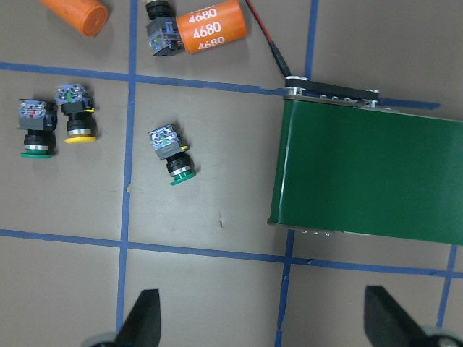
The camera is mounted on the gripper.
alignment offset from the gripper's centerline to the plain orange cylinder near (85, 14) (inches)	left: 7.7; up: 8.8
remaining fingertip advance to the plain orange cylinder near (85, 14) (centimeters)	27.3
